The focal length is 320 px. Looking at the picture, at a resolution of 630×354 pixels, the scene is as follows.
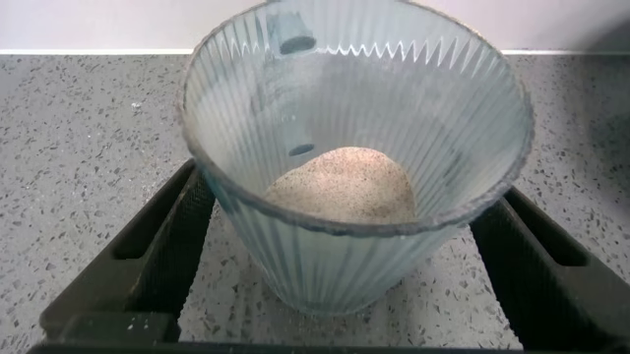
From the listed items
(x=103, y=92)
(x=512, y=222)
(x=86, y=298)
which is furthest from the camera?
(x=103, y=92)

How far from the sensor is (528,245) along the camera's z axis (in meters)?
0.08

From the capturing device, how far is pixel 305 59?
126mm

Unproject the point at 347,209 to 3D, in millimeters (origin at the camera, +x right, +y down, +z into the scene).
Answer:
(21, 18, 172)

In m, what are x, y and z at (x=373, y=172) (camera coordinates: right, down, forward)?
(0.037, -0.002, 0.181)

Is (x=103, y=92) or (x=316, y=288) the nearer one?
(x=316, y=288)

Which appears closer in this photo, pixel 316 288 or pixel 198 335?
pixel 316 288

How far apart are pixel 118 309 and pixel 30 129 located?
214mm

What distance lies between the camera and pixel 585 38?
25.3cm

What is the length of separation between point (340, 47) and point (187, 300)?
0.13m

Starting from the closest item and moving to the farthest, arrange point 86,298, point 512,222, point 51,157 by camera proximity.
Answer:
point 86,298 → point 512,222 → point 51,157

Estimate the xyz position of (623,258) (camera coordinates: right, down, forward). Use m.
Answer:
(0.162, 0.042, 0.162)

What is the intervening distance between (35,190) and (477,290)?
24.5 centimetres

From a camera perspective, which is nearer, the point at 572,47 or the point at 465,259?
the point at 465,259

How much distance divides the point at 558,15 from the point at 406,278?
0.784 feet

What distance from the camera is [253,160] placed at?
0.14 metres

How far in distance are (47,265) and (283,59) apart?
15.3cm

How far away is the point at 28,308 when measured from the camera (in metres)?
0.14

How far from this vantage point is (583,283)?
6.9 centimetres

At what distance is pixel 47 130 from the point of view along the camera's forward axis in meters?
0.21

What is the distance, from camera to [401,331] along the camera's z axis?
14.2cm

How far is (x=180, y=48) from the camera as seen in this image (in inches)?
10.04

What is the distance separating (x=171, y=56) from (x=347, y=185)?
183 millimetres
